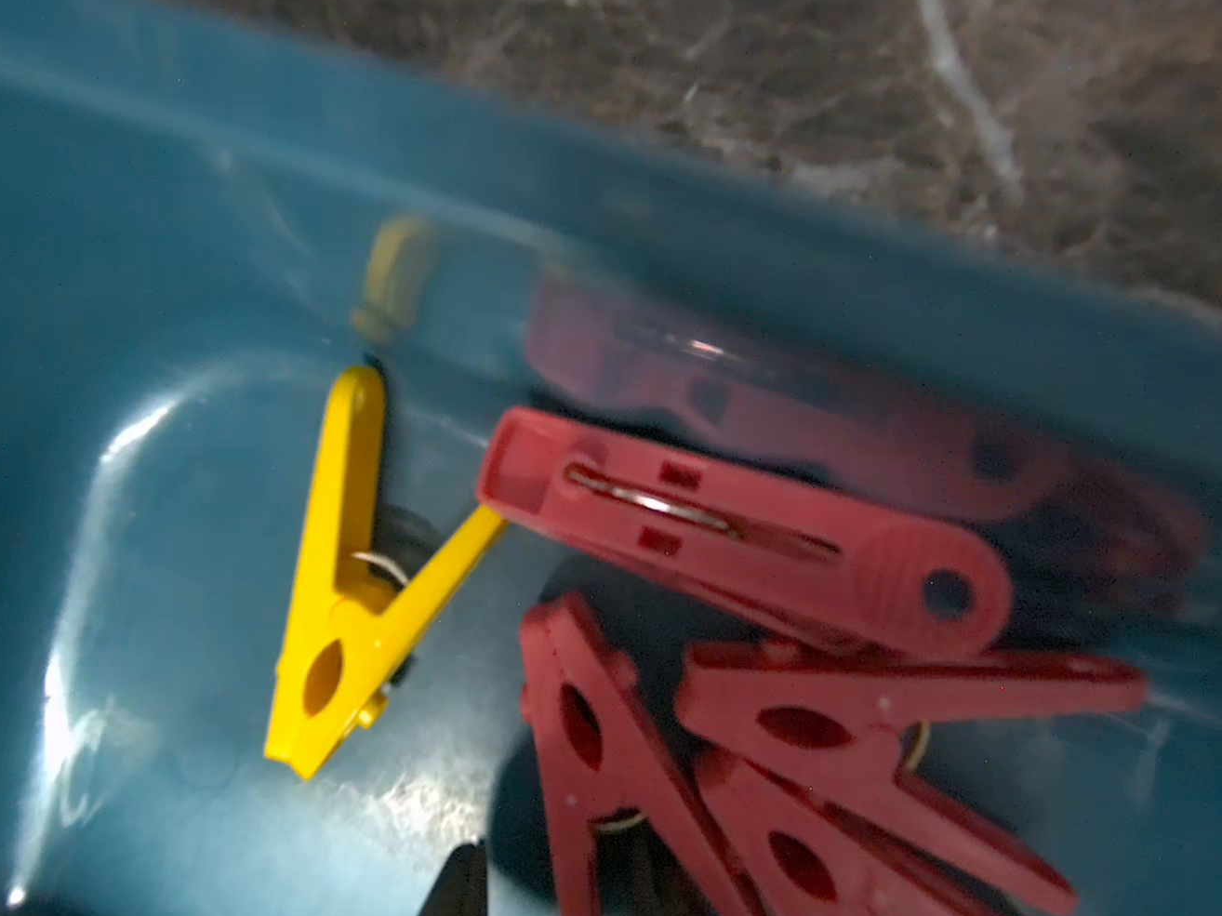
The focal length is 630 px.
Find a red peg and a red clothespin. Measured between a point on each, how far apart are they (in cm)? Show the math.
Red peg: at (842, 881), depth ≈ 8.3 cm
Red clothespin: at (848, 575), depth ≈ 6.4 cm
Offset across the image ≈ 4.1 cm
Depth offset = 8.3 − 6.4 = 1.9 cm
Distance = √(offset across the image² + depth offset²) = √(4.1² + 1.9²) = 4.5 cm
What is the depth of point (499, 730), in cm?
10.0
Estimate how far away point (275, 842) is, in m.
0.107
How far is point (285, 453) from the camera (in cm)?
10.0
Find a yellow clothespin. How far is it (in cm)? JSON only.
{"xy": [358, 625], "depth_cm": 8.9}
